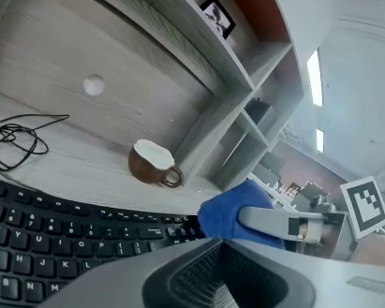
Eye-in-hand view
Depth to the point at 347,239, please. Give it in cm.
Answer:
I'd estimate 7.2 cm.
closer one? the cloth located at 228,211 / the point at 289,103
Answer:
Going with the cloth located at 228,211.
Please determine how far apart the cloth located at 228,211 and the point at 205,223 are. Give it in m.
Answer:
Around 0.035 m, point to point.
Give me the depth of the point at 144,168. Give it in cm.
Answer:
29.0 cm.
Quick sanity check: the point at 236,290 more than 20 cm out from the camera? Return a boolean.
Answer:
false
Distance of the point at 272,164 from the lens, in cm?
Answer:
About 253.2 cm.
